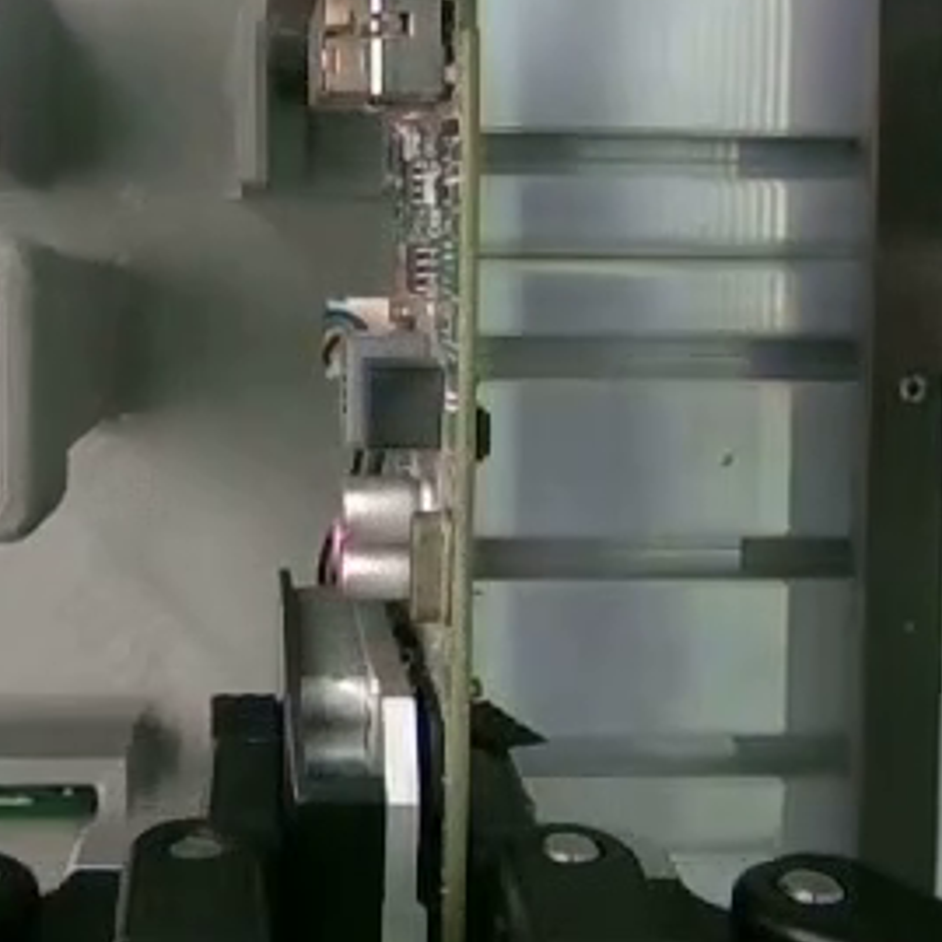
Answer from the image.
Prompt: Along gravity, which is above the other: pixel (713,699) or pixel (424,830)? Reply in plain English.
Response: It's pixel (424,830).

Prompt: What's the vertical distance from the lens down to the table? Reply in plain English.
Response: The camera is at 266 mm.

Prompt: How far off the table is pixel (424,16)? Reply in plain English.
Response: It's 142 mm up.

